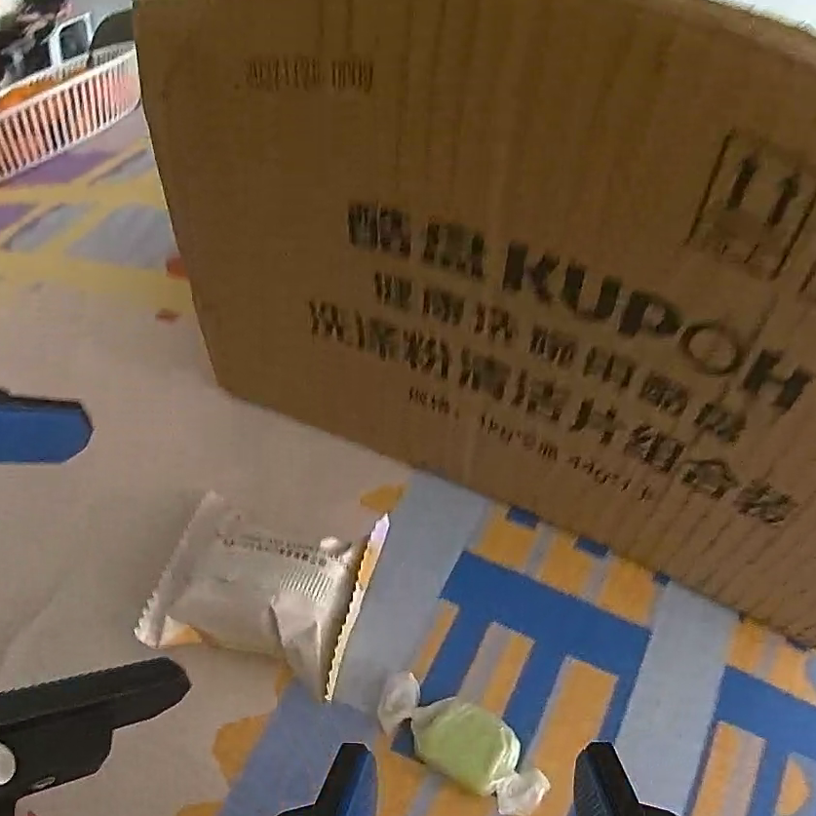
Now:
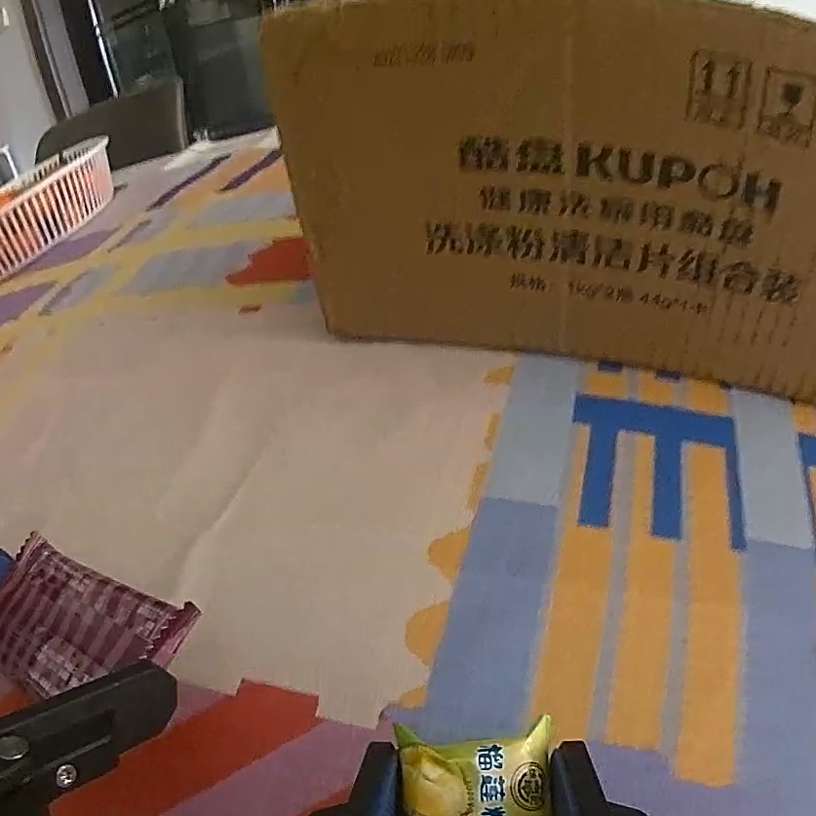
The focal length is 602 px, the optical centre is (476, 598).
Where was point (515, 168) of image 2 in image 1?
[419, 256]
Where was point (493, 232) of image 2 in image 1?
[388, 332]
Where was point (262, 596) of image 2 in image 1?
hidden
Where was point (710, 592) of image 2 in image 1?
out of view
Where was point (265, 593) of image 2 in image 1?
hidden
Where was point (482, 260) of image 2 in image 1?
[374, 361]
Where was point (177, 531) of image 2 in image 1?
[7, 612]
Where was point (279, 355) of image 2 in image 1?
[165, 396]
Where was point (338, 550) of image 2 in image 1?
hidden
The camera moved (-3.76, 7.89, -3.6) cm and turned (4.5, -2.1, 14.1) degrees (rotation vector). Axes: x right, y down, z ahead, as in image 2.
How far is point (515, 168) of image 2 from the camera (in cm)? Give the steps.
In image 1: (419, 256)
Lens distortion: too large to triangulate
Depth by eye ≈ 15.9 cm
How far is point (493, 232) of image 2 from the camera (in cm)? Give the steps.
In image 1: (388, 332)
Lens distortion: too large to triangulate
Depth by eye ≈ 18.3 cm
